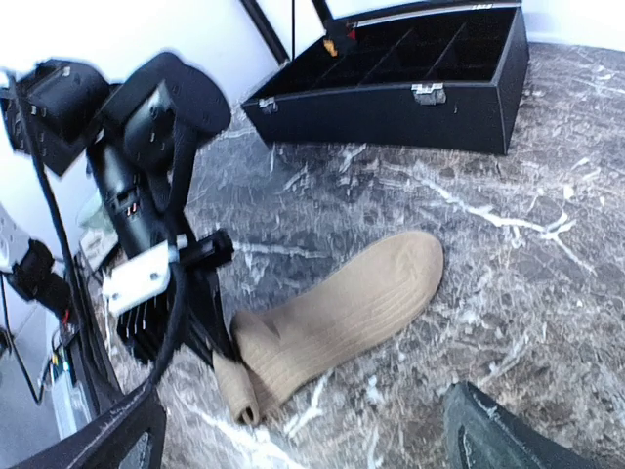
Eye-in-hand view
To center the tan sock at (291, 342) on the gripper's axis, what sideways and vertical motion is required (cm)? 1.0 cm left / 9.6 cm down.
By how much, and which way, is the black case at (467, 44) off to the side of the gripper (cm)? 20.3 cm right.
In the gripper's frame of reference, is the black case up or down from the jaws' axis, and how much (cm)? 15.7 cm up.
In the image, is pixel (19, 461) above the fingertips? No.
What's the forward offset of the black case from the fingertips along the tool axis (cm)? 34.6 cm.
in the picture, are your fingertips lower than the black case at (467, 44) Yes.
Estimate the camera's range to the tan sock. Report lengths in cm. 25.1 cm.
